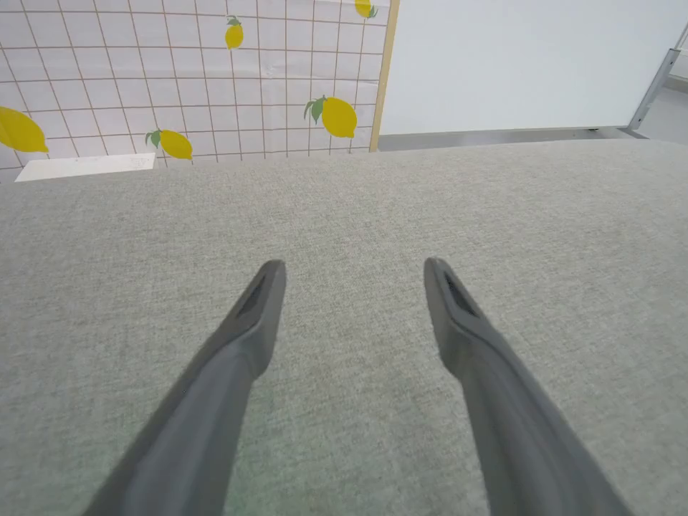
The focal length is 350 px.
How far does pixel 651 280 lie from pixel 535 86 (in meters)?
0.996

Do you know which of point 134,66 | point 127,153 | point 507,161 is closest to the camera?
point 507,161

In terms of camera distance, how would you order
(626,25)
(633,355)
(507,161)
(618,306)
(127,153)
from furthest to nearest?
(626,25)
(127,153)
(507,161)
(618,306)
(633,355)

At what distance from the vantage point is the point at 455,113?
942 mm

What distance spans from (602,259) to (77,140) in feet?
2.368

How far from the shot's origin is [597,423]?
11.9 centimetres

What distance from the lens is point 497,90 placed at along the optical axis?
36.83 inches

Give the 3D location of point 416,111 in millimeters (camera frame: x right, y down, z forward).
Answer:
(184, -378, 898)

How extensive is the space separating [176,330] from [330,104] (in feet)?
2.027

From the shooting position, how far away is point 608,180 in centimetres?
29.7

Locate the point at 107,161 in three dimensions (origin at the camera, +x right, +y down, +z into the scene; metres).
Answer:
(-0.404, -0.165, 0.587)

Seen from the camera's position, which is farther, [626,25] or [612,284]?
[626,25]

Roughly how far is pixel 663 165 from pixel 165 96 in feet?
2.235

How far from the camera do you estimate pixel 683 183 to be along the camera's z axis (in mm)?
321

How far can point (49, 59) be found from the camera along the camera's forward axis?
0.484 metres

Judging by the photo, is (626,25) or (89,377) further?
(626,25)

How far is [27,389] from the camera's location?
0.350 feet

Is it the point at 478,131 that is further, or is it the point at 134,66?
the point at 478,131

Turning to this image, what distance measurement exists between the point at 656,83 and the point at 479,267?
1.452m

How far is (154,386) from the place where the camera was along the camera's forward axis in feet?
0.367

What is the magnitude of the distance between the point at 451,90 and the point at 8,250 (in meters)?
0.953

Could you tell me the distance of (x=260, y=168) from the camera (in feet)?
0.799

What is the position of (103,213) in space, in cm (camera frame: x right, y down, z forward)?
(-12.7, -2.4, 18.2)
